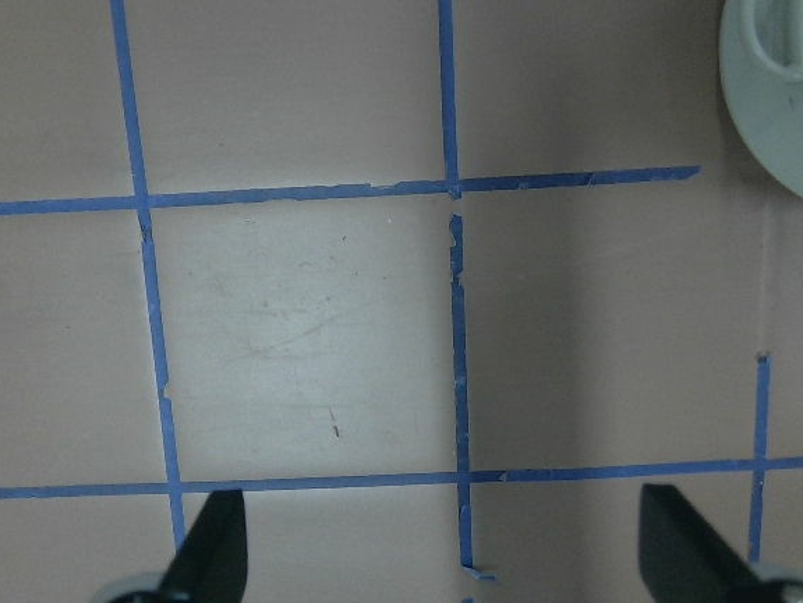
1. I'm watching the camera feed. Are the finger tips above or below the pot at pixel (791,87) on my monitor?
Below
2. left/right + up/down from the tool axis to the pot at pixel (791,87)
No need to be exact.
22 cm right and 14 cm up
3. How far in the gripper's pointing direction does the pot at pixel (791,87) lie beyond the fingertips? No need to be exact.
Roughly 22 cm
